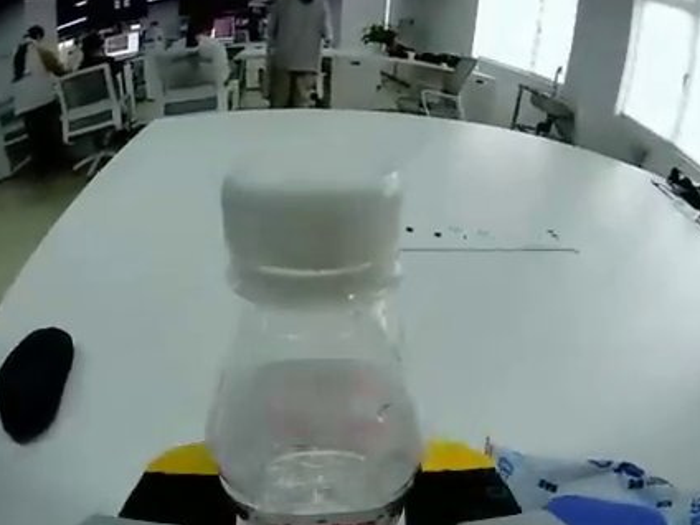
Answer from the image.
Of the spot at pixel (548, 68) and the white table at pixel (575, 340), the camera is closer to the white table at pixel (575, 340).
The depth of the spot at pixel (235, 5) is 7.4 feet.
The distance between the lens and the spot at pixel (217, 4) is 7.0 feet.
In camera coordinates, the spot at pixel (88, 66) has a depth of 5.6 feet.
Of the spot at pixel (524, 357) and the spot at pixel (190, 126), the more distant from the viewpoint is the spot at pixel (190, 126).
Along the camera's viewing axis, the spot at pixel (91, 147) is 7.4 feet out.
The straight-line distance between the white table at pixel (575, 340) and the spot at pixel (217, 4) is 10.4 feet.
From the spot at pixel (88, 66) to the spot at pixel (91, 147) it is 2.6 feet.
